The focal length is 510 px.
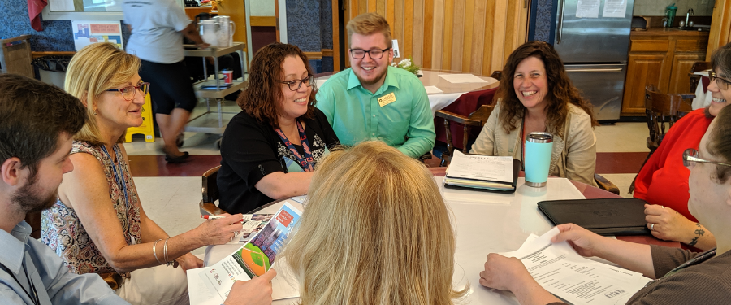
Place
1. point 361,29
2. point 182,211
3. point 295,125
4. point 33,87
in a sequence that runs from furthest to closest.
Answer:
point 182,211, point 361,29, point 295,125, point 33,87

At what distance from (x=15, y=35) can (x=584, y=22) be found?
6.38 meters

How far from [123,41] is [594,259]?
19.1 feet

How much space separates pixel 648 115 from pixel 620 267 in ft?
7.82

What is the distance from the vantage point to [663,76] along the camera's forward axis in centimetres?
605

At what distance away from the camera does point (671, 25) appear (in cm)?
641

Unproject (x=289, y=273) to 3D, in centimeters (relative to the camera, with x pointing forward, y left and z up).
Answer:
(125, 18, -29)

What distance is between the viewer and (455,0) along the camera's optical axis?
573 centimetres

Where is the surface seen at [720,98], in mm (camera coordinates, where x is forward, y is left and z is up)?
(1861, -1288, 194)

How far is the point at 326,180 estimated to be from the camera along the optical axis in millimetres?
844

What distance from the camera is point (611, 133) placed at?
18.6 ft

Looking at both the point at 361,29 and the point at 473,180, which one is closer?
the point at 473,180

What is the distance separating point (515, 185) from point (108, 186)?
52.5 inches

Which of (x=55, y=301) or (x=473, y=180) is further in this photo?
(x=473, y=180)

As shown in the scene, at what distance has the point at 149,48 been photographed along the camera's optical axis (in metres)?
4.49

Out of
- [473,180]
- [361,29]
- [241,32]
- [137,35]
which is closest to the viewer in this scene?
[473,180]

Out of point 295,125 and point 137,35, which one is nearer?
point 295,125

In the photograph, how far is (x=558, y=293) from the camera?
118 cm

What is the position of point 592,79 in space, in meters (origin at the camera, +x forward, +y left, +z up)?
(5.92, -2.62, 0.84)

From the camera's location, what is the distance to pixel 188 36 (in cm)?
473

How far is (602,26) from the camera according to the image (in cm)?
571

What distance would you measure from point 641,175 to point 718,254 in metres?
1.15

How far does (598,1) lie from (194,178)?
460 centimetres
